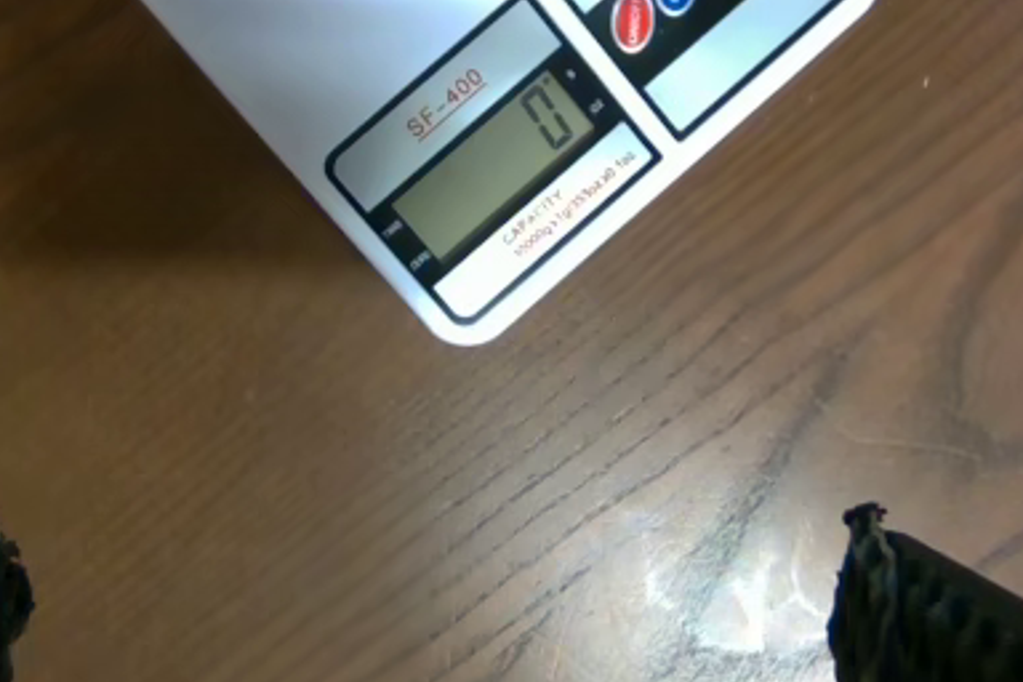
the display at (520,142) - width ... 1.9cm
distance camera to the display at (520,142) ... 21.7cm
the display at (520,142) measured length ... 5.1cm
